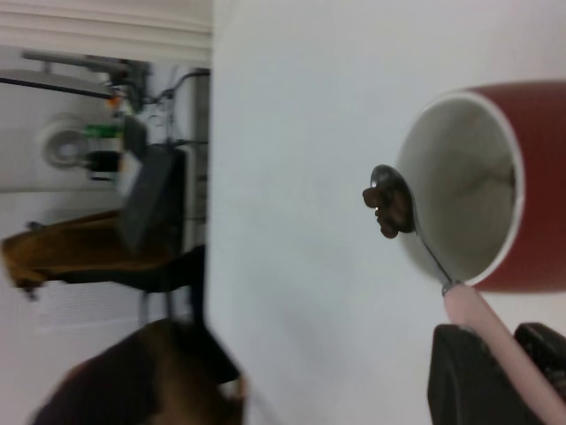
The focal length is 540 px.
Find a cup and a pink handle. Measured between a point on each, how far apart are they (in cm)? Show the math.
Cup: pixel (482, 163), depth ~ 23.3 cm
Pink handle: pixel (472, 305), depth ~ 12.9 cm
Difference in the image plane ~ 6.0 cm
Depth difference = 23.3 - 12.9 = 10.4 cm
Total distance = sqrt(difference in the image plane**2 + depth difference**2) = sqrt(6.0**2 + 10.4**2) = 12.0 cm
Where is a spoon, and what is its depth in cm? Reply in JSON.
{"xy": [519, 369], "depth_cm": 11.5}
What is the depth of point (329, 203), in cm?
49.1
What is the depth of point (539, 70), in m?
0.284
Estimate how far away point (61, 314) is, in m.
2.448
